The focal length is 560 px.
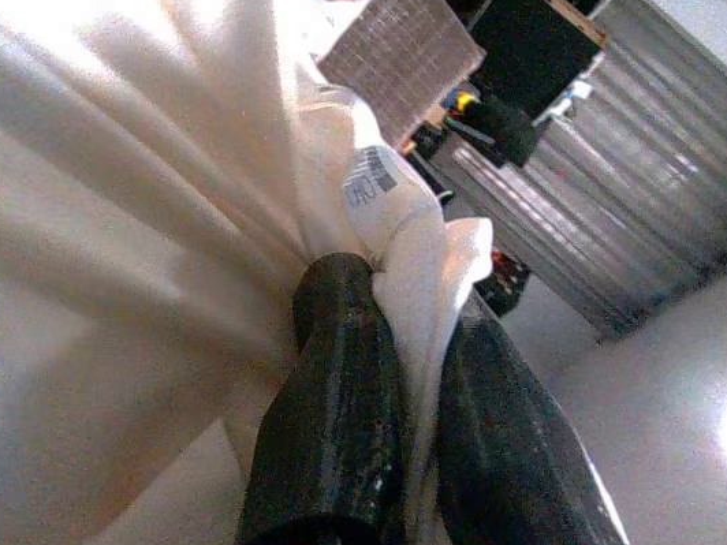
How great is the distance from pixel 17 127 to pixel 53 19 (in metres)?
0.017

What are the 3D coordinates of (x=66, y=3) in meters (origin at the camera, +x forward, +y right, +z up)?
(0.081, -0.045, 0.041)

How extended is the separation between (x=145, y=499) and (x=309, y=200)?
5.3cm

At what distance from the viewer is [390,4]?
0.825m

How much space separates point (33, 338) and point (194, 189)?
3.4 centimetres

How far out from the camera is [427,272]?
7.7cm

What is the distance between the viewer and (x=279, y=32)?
9.7 cm

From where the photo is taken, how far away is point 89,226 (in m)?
0.081

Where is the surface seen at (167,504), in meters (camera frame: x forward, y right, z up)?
(0.072, -0.025, -0.030)

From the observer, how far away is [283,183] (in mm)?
99

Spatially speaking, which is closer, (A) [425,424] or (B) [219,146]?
(A) [425,424]

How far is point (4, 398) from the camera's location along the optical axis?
71mm

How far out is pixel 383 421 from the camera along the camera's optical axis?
60 millimetres

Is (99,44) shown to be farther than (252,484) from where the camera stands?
Yes

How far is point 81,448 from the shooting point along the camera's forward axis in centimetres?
7.4

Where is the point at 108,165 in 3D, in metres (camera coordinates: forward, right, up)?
(0.085, -0.040, 0.017)

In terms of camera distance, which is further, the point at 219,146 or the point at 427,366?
the point at 219,146

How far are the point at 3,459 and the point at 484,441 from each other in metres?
0.058

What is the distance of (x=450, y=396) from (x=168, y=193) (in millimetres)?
57

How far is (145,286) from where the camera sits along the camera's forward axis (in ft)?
0.284
